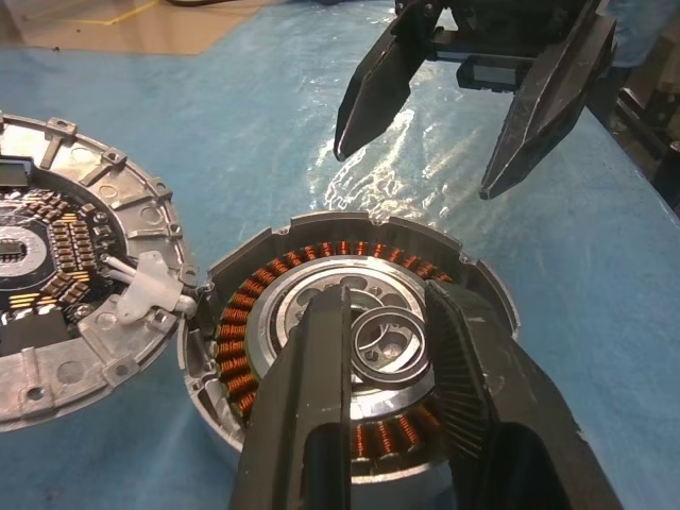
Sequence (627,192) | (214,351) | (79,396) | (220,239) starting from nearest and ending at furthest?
(79,396) → (214,351) → (220,239) → (627,192)

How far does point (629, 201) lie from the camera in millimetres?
237

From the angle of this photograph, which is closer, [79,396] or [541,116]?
[79,396]

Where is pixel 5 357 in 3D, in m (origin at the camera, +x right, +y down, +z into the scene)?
(-0.074, 0.022, 0.091)

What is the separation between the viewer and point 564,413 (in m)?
0.06

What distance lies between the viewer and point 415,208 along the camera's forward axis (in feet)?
0.73

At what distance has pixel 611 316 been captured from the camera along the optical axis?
173 mm

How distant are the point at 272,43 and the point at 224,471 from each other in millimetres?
447

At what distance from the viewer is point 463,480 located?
70mm

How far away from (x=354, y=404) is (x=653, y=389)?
0.386 ft

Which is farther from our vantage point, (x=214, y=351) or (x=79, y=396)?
(x=214, y=351)

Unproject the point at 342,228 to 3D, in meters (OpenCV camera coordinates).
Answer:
(0.000, -0.010, 0.151)

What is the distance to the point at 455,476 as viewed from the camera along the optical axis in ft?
0.25

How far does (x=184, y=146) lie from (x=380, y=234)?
18.4 centimetres

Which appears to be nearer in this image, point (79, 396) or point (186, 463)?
point (79, 396)

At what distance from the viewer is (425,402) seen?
0.336 ft

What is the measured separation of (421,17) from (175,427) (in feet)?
0.59

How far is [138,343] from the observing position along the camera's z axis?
0.11m

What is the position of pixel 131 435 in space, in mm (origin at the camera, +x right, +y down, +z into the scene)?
(-65, 55, 128)

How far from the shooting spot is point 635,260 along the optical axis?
7.83 inches

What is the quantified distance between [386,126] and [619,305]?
0.412 feet

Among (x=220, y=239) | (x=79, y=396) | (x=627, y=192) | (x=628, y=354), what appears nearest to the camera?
(x=79, y=396)

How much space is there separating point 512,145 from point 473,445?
9.0 cm
